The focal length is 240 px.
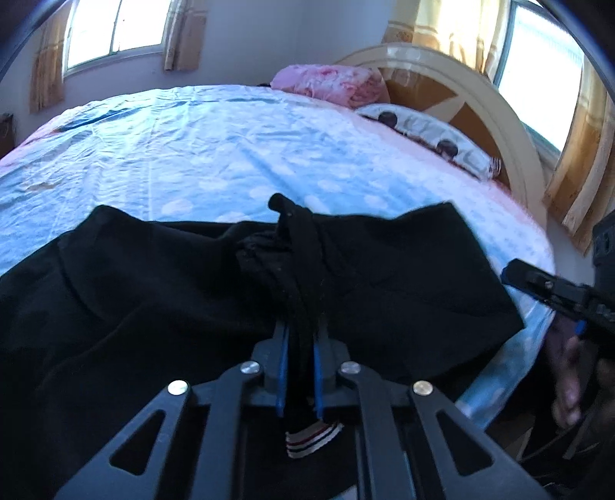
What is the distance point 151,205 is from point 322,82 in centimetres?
118.8

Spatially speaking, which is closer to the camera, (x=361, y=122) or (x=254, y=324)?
(x=254, y=324)

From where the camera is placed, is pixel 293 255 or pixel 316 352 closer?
pixel 316 352

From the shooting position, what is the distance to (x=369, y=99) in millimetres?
1046

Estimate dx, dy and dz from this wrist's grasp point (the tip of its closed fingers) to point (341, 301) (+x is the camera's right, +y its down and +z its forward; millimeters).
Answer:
(26, -11, 13)

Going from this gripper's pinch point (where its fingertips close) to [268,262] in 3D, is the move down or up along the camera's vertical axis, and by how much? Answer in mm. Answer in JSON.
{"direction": "up", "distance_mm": 35}

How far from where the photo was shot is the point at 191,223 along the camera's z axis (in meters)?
0.17

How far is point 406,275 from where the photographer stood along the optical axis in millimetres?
166

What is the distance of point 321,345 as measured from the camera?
3.53 inches

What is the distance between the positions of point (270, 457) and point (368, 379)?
2.43 inches

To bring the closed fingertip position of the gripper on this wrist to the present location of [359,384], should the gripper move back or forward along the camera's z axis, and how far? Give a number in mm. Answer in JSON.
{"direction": "back", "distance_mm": 64}

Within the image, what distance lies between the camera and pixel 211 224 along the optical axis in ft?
0.56

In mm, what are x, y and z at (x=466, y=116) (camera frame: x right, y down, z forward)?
(808, -718, 764)

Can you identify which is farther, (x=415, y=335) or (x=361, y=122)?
(x=361, y=122)

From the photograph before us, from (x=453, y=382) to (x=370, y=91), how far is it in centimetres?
140.9

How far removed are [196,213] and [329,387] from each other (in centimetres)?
18.8

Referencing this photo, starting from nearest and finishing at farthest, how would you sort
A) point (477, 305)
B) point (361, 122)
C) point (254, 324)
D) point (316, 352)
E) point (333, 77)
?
point (316, 352)
point (254, 324)
point (477, 305)
point (361, 122)
point (333, 77)

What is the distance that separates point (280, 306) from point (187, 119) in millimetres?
490

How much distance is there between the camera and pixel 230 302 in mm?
128

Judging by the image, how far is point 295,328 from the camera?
10.4 cm

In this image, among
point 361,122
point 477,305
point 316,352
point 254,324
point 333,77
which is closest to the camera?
point 316,352

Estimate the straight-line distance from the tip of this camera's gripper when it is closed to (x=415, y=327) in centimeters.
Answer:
7.8

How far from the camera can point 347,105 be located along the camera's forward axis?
954 millimetres

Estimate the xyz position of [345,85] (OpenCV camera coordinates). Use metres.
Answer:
(0.224, -0.887, 0.913)

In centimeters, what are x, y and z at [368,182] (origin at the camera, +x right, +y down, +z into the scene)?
(9.8, -11.6, 31.6)

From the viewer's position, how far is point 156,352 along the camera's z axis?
0.10 meters

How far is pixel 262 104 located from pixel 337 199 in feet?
1.91
